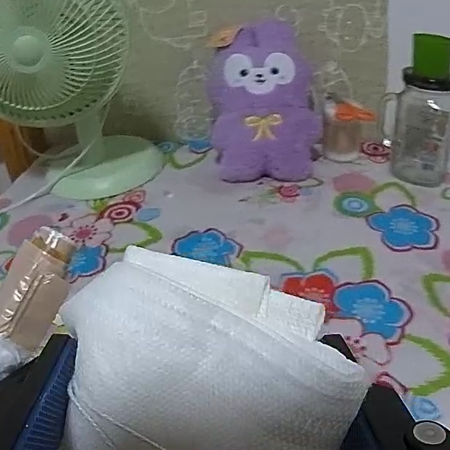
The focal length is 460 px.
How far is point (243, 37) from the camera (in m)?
0.580
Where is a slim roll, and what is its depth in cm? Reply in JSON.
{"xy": [23, 305], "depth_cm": 13.4}
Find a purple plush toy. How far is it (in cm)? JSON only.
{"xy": [262, 106], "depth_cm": 54.5}
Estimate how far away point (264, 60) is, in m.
0.558
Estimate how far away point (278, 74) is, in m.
0.549
